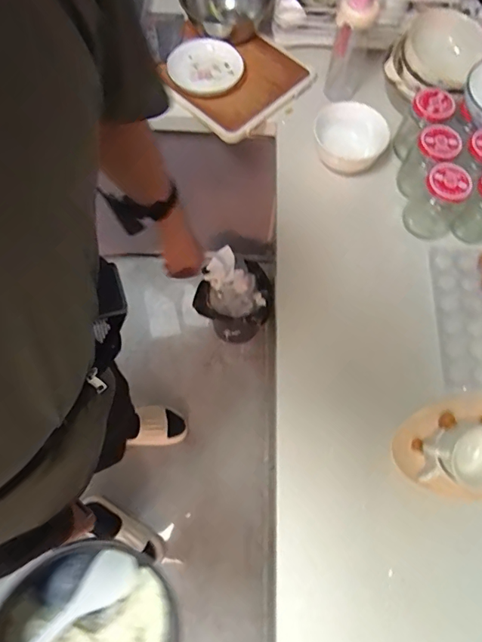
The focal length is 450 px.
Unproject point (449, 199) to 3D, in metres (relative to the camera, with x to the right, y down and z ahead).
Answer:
(0.373, -0.218, 0.802)

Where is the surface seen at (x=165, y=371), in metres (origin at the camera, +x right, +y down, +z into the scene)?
(-0.280, 0.188, 1.654)

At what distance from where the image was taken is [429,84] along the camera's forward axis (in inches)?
36.69

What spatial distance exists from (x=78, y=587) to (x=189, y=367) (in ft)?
3.50

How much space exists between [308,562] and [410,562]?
159mm

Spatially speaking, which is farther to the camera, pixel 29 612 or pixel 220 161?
pixel 220 161

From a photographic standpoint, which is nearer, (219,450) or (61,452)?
(61,452)

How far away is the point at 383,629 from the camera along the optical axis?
0.64 meters

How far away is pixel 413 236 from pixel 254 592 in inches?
42.26

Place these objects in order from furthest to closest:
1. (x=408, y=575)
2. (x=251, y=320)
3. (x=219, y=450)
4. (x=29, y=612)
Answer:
(x=219, y=450) → (x=251, y=320) → (x=408, y=575) → (x=29, y=612)

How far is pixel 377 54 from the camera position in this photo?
1042mm

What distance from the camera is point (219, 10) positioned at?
3.661ft

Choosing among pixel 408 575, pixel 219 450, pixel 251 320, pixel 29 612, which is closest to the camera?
pixel 29 612

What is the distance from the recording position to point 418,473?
705 millimetres

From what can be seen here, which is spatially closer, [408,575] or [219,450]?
[408,575]

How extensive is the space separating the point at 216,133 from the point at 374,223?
407mm

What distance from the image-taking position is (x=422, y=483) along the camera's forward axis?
700 mm

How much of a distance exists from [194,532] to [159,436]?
320 millimetres

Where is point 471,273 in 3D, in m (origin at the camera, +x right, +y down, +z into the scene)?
(0.449, -0.094, 0.877)

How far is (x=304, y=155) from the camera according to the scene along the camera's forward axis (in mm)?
1003

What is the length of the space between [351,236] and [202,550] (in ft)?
3.45

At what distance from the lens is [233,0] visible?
109.8 cm

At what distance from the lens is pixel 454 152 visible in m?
0.84
